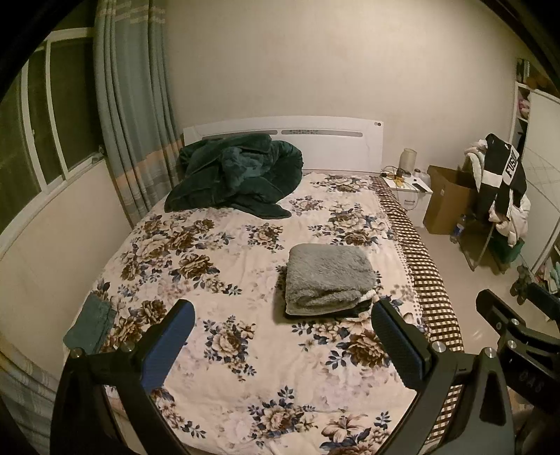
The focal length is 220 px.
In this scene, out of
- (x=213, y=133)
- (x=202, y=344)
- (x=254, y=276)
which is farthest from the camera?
(x=213, y=133)

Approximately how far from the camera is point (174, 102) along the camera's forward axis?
151.2cm

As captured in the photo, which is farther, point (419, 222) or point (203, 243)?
point (419, 222)

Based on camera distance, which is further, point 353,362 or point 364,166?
point 364,166

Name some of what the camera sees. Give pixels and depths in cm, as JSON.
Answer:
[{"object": "floral bed", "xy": [217, 315], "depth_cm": 73.4}, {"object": "folded grey pants", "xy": [327, 277], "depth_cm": 67.4}, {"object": "dark green blanket", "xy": [238, 175], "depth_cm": 121.7}]

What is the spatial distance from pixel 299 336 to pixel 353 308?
0.705 feet

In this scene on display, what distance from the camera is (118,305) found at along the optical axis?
733mm

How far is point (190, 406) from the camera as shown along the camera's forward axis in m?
0.465

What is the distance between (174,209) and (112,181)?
54.7 cm

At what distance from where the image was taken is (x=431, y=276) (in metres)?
0.794

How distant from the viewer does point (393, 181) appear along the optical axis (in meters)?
1.632

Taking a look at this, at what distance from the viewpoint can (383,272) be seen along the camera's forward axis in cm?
84.9

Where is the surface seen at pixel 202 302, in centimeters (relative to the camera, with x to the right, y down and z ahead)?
(-30.5, 25.0, 77.7)

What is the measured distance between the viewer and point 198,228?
3.740ft

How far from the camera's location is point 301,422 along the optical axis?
1.448ft

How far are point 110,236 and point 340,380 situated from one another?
1585 millimetres

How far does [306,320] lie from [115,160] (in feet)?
4.868

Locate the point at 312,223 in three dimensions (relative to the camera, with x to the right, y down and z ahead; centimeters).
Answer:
(16.8, -8.1, 115.3)
